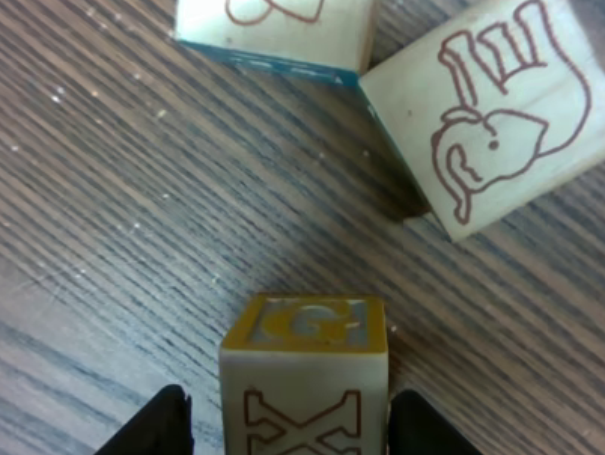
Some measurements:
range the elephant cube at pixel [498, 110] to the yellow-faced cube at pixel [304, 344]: 5.1 cm
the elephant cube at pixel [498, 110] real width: 3.0 cm
